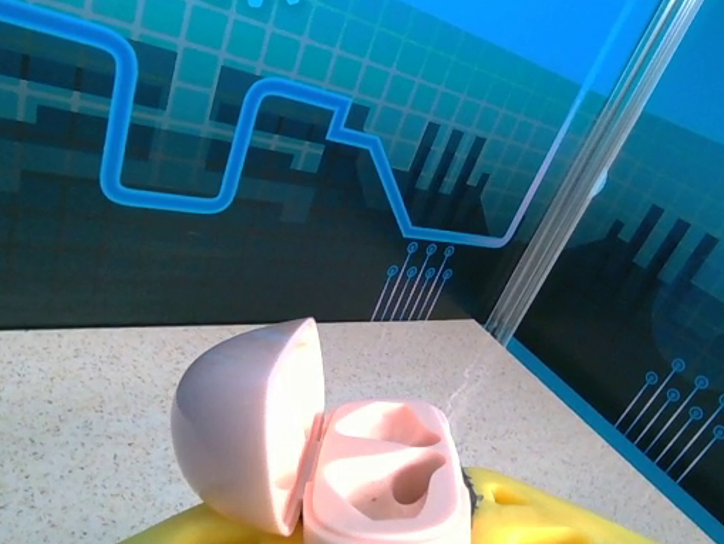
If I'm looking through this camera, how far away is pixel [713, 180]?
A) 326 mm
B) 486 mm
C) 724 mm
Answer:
C
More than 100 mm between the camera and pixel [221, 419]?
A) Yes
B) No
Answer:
B
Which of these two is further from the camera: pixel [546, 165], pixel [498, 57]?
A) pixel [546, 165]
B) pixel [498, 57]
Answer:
A
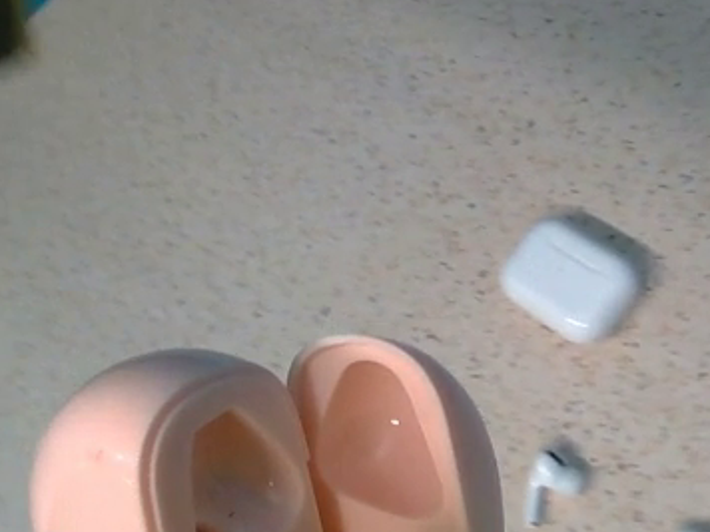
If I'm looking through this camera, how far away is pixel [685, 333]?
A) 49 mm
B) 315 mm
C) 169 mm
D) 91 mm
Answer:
B
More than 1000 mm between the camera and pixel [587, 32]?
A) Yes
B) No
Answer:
B
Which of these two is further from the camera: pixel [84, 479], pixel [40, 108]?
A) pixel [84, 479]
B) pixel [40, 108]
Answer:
B
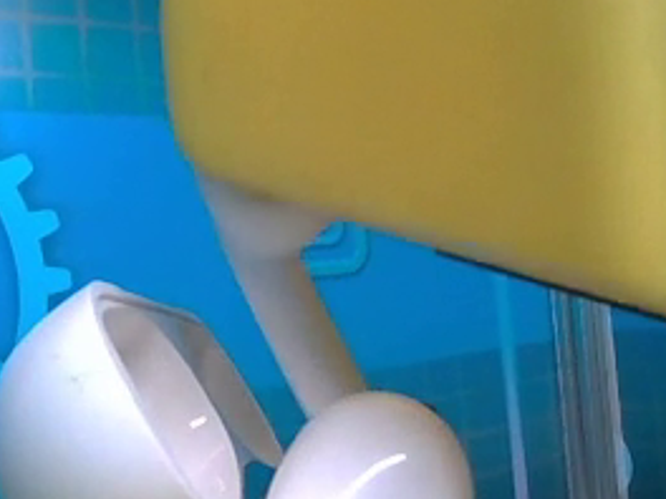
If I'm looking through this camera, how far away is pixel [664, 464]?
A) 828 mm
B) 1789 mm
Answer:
A
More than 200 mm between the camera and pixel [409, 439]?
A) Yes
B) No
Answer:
B
